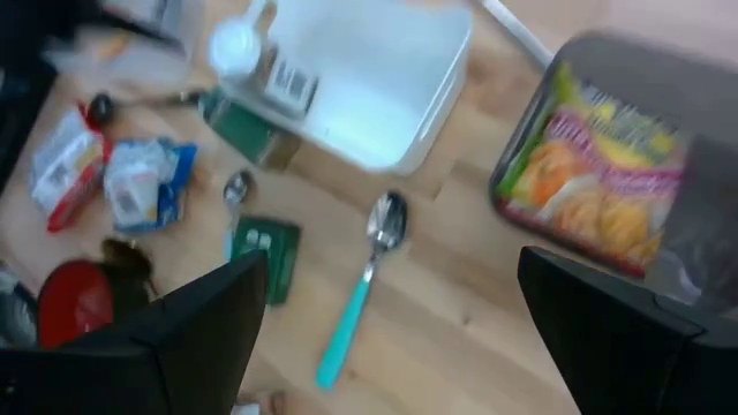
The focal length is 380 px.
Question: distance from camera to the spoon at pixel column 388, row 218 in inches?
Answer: 13.3

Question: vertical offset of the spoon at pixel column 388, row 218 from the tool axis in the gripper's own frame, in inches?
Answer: down: 2.9

